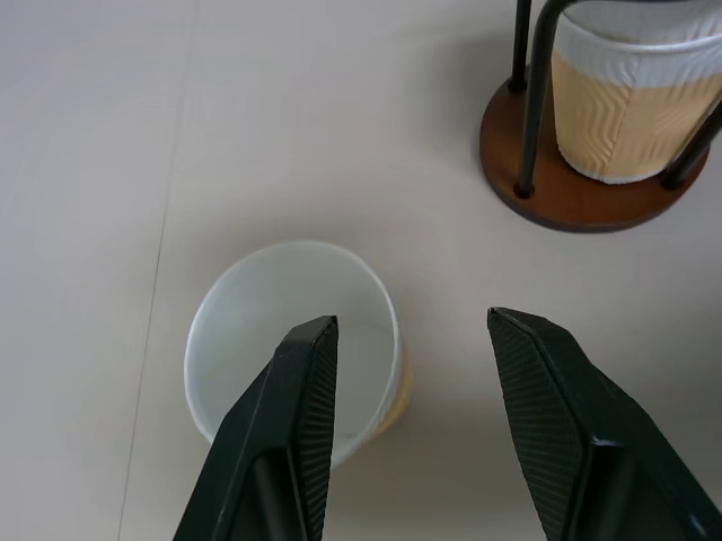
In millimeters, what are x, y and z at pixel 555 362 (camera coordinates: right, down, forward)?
(31, 15, 71)

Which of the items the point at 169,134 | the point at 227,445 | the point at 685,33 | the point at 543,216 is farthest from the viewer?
the point at 169,134

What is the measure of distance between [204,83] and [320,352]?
0.917ft

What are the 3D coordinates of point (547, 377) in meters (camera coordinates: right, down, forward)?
(0.029, 0.017, 0.070)

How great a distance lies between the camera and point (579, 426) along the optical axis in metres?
0.062

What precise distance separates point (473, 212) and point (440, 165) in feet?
0.110

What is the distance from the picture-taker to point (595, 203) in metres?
0.215

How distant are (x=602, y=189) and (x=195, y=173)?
0.232m

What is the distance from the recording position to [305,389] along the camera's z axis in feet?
0.229

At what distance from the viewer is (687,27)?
14.3 centimetres

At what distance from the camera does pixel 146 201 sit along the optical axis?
11.11 inches

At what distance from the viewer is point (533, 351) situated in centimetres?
7.6

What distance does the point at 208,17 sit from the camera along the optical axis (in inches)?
12.52

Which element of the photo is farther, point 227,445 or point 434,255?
point 434,255

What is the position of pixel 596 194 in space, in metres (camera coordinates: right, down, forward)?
(0.115, -0.038, 0.216)

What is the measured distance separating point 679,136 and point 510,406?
164 mm

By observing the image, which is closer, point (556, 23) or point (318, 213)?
point (556, 23)

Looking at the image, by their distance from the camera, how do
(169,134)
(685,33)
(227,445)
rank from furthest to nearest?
1. (169,134)
2. (685,33)
3. (227,445)

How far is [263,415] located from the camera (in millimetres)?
66

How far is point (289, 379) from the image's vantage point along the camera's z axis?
0.072 m

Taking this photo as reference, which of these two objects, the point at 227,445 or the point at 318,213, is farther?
the point at 318,213

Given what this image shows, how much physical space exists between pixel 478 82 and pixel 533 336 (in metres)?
0.211

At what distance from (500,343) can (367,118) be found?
19.6 cm
